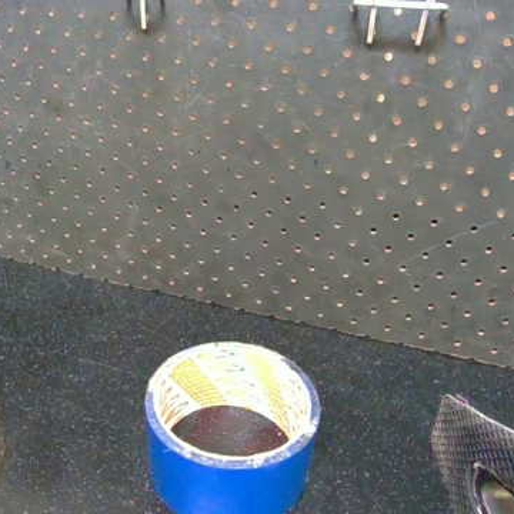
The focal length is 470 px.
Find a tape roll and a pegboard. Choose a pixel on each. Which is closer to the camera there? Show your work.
Tape roll: at (220, 376), depth ~ 29.1 cm
Pegboard: at (396, 192), depth ~ 32.4 cm
Comparison: 29.1 < 32.4
Answer: tape roll
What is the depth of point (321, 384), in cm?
32.9
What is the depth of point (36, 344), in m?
0.354
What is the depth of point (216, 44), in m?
0.321
